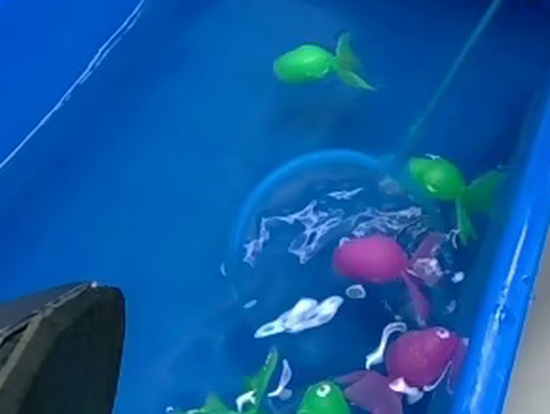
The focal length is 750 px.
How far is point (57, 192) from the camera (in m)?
0.252
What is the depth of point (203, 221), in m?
0.250
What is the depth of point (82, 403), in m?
0.082
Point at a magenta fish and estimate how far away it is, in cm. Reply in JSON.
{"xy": [372, 259], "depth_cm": 23.1}
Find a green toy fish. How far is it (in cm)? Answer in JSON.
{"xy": [304, 65], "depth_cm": 28.5}
